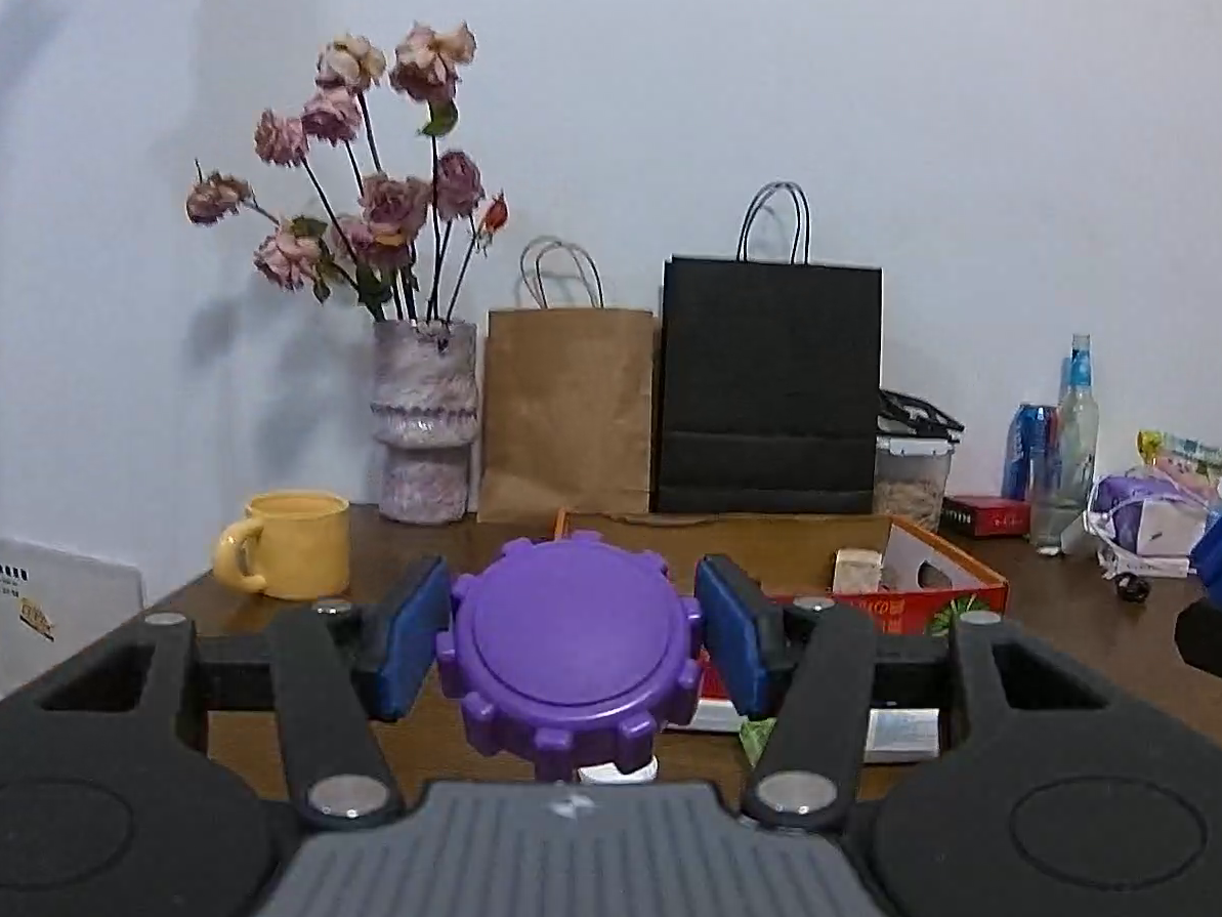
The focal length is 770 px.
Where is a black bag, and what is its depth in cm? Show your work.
Position in the image: (770, 387)
Opposite edges: (660, 346), (881, 354)
Span in pixels = √((881 − 660)² + (354 − 346)²) = 221 px
True span ≈ 26.0 cm
Depth = focal length × true span / span in pixels = 770 × 26.0 / 221 = 90.6 cm
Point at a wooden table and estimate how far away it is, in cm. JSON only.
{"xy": [1072, 623], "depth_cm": 55.6}
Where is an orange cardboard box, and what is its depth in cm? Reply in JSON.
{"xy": [939, 572], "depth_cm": 58.6}
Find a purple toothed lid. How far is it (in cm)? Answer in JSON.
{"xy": [576, 659], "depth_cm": 12.7}
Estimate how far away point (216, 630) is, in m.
0.52
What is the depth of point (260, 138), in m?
0.80
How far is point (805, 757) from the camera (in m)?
0.07
